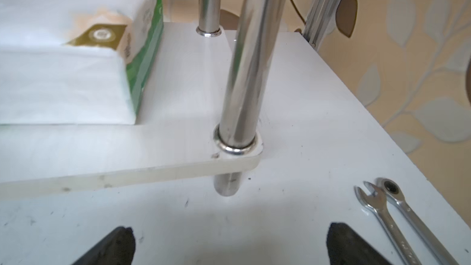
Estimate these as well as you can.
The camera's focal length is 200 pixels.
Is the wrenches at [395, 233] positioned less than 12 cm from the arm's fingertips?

no

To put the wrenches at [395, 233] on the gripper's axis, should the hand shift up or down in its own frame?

down

